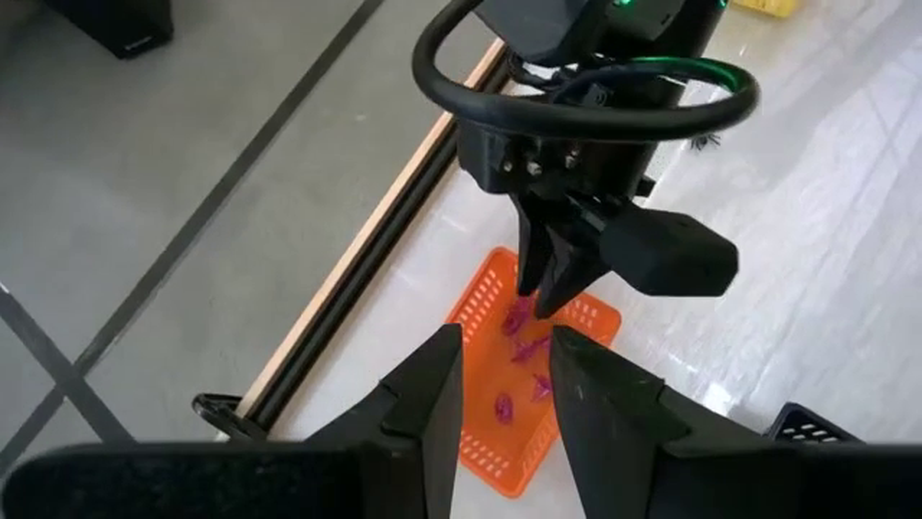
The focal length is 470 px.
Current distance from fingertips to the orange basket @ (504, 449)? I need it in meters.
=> around 0.299m
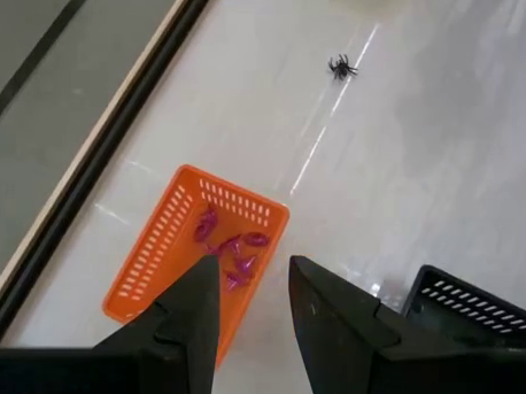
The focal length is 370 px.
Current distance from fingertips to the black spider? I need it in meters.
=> around 0.384m
